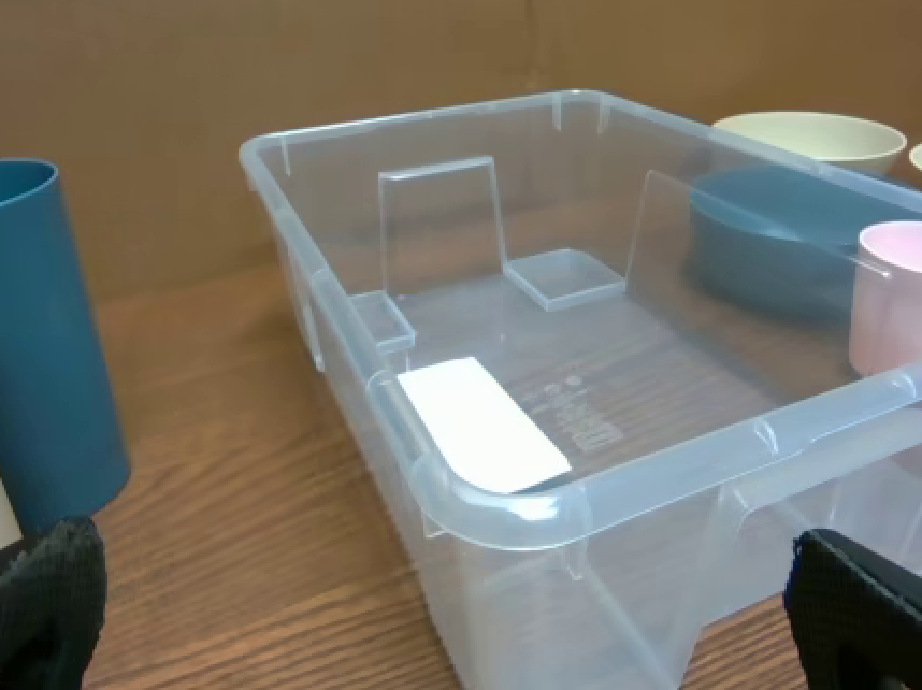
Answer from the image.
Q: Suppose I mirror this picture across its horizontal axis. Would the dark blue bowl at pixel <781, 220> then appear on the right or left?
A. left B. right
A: B
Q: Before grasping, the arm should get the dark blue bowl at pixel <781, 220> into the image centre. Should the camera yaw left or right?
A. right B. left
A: A
